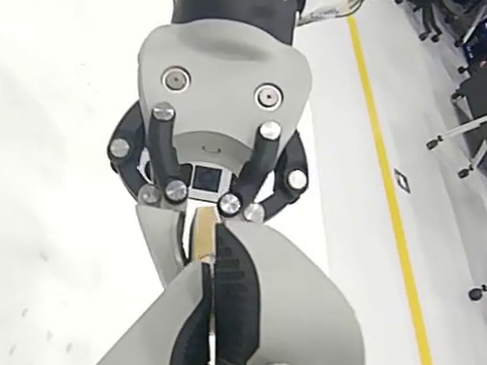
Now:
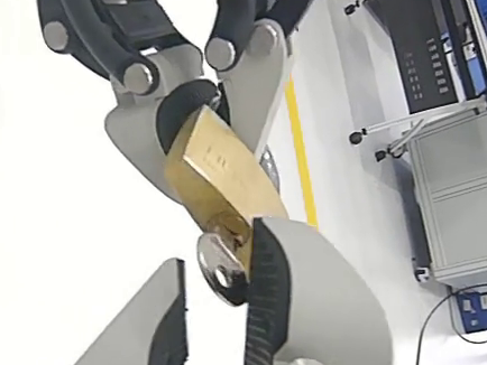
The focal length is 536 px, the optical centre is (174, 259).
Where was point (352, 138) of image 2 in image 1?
[472, 294]
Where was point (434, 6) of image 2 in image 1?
out of view
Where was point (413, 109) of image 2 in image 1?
out of view
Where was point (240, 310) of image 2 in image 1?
out of view
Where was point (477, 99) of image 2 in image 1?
out of view
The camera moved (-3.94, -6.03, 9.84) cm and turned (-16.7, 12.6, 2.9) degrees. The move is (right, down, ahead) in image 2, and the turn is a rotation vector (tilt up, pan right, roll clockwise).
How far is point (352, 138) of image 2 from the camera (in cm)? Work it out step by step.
Same point in image 1: (472, 294)
Lens distortion: too large to triangulate
Depth by eye ≈ 271.1 cm
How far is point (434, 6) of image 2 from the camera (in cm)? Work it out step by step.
Same point in image 1: out of view, so can't triangulate
Depth by eye ≈ 269.4 cm
